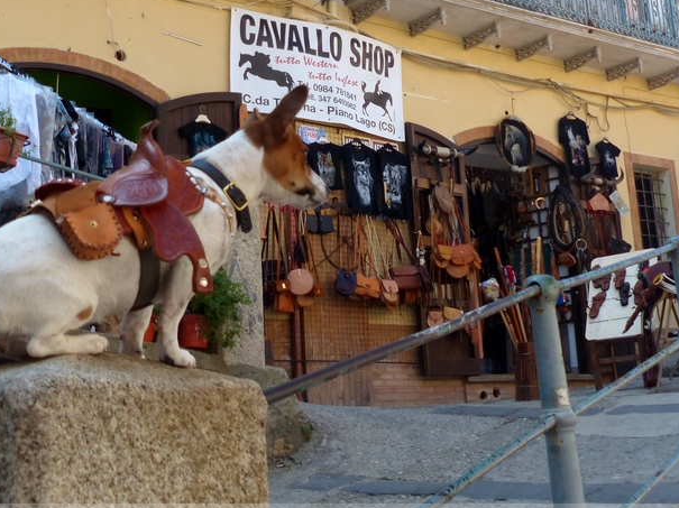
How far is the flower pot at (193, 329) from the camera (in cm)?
620.3
